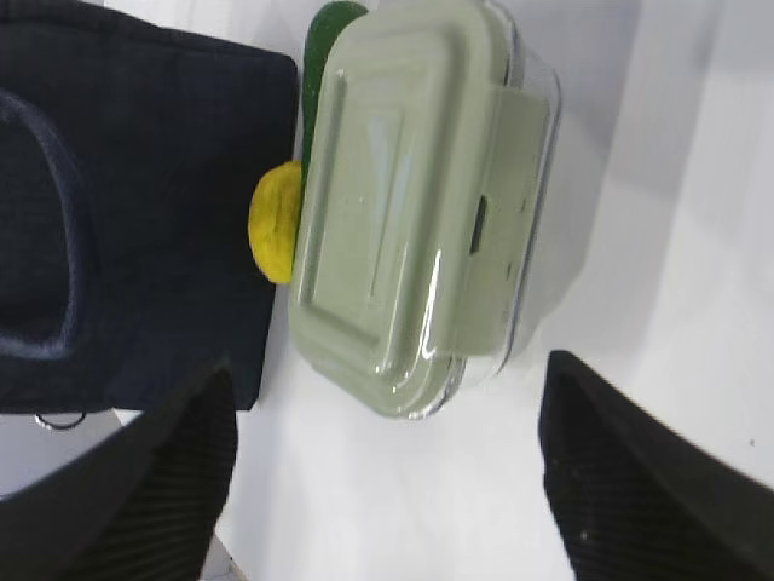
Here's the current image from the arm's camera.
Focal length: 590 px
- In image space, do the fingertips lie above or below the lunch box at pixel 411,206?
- below
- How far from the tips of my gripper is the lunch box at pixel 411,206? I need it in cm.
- 8.7 centimeters
